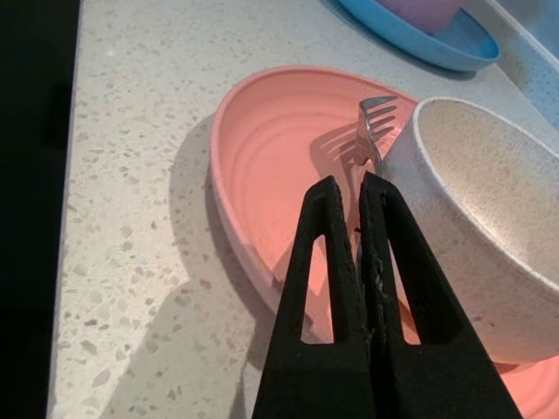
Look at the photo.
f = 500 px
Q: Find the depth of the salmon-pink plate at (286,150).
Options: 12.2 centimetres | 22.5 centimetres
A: 22.5 centimetres
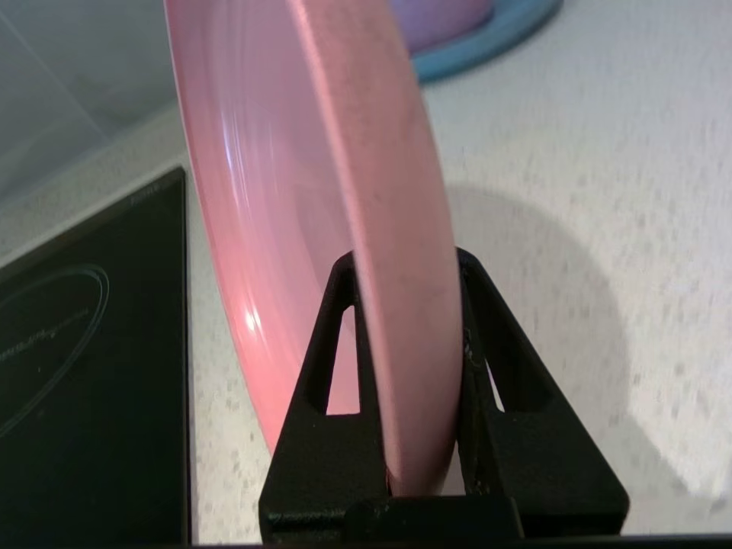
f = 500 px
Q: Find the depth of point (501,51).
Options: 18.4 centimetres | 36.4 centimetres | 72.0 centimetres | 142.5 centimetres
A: 36.4 centimetres
